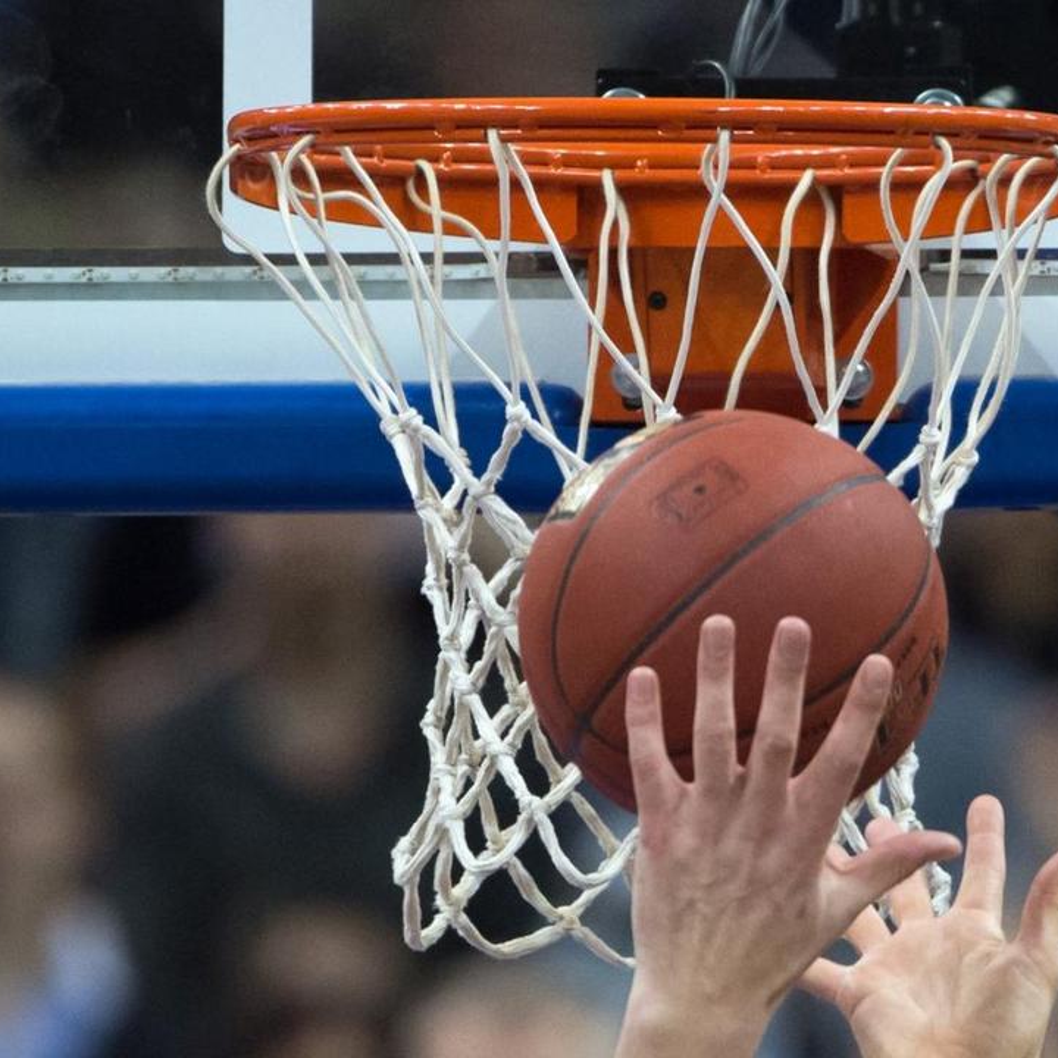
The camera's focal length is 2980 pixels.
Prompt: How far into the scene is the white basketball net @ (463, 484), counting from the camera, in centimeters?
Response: 172cm

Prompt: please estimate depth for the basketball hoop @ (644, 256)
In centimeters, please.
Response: 180cm

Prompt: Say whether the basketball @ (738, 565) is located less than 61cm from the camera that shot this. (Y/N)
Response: N

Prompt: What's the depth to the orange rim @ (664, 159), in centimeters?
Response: 174cm

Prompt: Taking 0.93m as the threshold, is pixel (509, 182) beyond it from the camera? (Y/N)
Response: Y

